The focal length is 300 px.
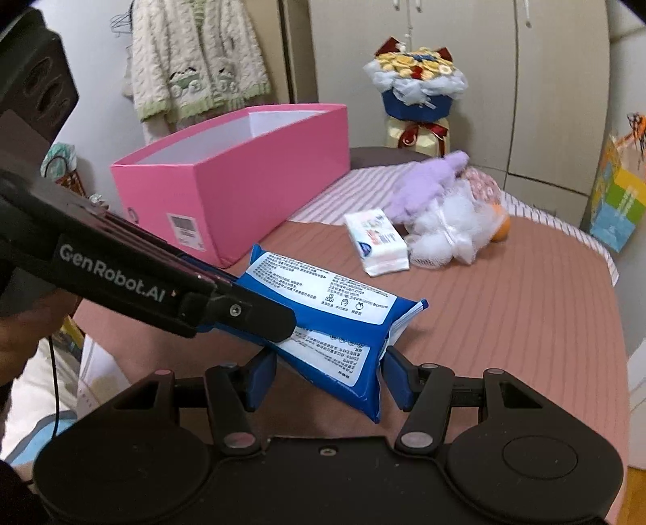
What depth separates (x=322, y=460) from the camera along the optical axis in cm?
5.2

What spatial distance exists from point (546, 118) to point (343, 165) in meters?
0.804

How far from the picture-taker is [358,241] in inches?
10.61

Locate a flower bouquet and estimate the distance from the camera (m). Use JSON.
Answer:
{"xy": [418, 85], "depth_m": 0.591}

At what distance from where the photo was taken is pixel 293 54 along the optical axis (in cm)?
98.5

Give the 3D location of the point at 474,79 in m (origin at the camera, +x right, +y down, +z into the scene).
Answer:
(0.471, -0.654, 0.704)

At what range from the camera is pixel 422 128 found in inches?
28.50

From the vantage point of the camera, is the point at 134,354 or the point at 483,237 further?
the point at 483,237

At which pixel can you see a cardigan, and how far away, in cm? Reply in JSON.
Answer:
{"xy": [194, 61], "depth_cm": 77.5}

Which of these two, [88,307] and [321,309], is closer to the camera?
[321,309]

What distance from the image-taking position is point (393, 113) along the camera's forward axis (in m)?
0.704

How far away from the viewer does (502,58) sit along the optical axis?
2.009 feet

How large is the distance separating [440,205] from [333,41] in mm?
950

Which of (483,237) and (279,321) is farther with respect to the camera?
(483,237)

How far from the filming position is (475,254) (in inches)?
10.19

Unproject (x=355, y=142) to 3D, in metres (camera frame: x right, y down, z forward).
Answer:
(0.108, -0.533, 1.035)

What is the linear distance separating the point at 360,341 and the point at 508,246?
0.803 ft

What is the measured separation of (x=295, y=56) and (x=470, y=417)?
4.460 feet

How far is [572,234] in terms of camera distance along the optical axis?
0.309 metres
